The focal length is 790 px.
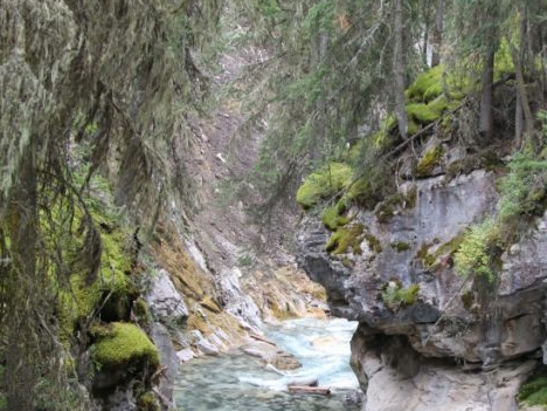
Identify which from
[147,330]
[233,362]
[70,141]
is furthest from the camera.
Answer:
[233,362]

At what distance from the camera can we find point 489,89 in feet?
52.2

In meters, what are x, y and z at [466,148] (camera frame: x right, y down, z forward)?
(3.98, -1.17, 16.13)

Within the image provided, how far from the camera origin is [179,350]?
25.2 metres

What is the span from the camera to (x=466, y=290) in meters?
15.2

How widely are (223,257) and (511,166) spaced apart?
2261cm

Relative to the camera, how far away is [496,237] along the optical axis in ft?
46.2

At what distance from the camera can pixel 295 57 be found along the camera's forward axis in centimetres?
2273

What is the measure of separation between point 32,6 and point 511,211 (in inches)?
387

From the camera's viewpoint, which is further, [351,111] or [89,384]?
[351,111]

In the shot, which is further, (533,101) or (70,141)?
(533,101)

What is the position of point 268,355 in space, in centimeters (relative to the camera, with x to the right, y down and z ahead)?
(-17, 501, 2628)

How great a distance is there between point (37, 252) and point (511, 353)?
10970mm

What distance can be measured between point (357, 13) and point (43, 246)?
12809 mm

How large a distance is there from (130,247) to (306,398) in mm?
12708

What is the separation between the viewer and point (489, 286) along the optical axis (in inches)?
570

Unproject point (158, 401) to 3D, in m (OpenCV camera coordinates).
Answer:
(-1.48, 2.52, 10.20)

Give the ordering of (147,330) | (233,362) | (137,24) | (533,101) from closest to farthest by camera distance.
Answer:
(137,24) → (147,330) → (533,101) → (233,362)

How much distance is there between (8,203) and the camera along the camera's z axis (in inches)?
234

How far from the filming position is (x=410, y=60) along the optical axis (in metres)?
18.0

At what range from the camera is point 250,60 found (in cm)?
3630

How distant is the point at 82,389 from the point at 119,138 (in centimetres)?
213

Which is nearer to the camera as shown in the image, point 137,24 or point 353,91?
point 137,24
